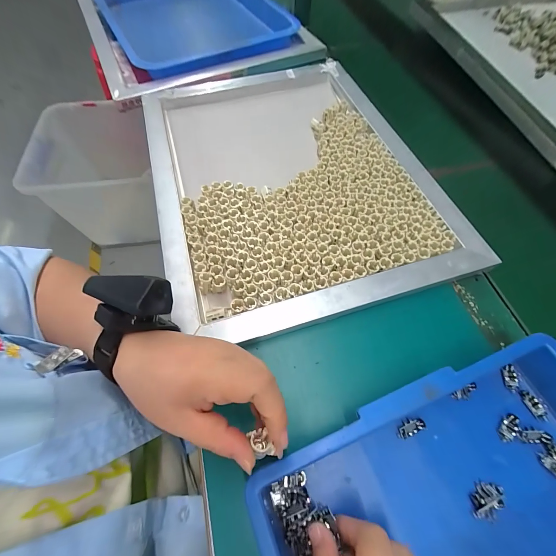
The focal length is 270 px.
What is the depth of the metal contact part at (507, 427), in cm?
23.6
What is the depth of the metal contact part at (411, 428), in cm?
23.7
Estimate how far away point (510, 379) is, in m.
0.254
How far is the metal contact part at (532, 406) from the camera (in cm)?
24.5
